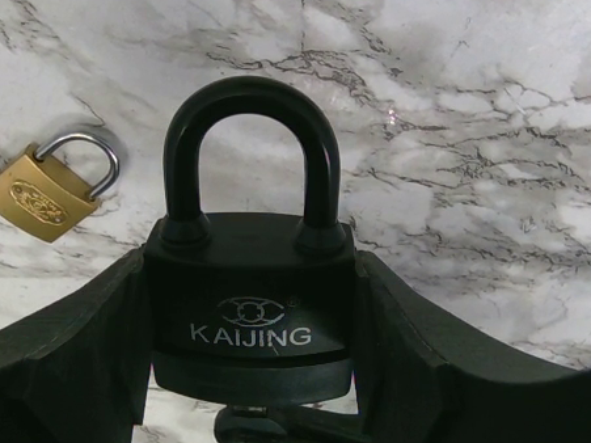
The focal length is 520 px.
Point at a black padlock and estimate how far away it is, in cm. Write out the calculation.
Location: (250, 288)
Edge pixels: (148, 241), (353, 241)
Size in the image = 353 - 148 = 205 px
Real size ~ 5.3 cm
Distance from the camera = focal length * real size / size in the image = 520 * 5.3 / 205 = 13.4 cm
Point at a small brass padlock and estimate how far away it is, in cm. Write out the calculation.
Location: (38, 193)
Edge pixels: (25, 150), (87, 216)
Size in the image = sqrt((87 - 25)**2 + (216 - 150)**2) = 91 px
Real size ~ 3.6 cm
Distance from the camera = focal length * real size / size in the image = 520 * 3.6 / 91 = 20.6 cm
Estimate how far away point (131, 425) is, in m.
0.12
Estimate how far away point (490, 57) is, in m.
0.20
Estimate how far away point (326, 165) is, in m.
0.12
